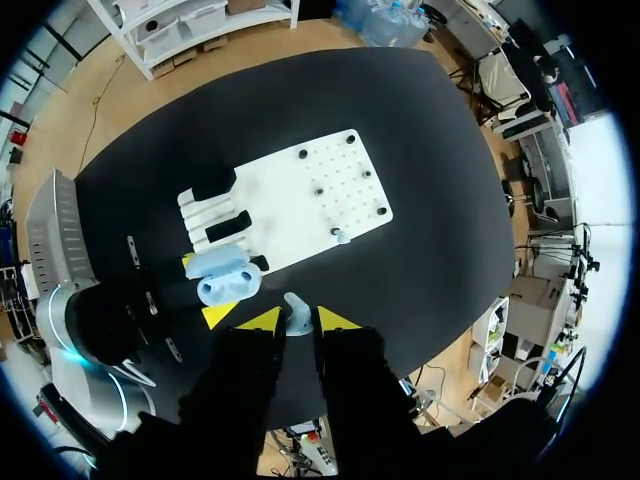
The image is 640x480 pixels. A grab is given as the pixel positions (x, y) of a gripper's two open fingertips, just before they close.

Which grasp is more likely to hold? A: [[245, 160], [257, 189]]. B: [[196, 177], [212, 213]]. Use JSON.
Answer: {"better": "B", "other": "misses"}

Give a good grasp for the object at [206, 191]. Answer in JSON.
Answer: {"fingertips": [[213, 174], [223, 203]]}

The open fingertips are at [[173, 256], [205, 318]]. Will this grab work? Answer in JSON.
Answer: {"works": false, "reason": "slips"}

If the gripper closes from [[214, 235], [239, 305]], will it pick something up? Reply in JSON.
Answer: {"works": true}

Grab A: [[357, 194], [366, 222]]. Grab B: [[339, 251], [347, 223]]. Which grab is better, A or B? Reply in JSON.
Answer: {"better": "B", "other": "misses"}

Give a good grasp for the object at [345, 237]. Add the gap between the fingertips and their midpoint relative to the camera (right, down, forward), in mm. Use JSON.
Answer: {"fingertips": [[325, 238], [349, 231]], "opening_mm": 36, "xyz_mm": [43, 2, 294]}

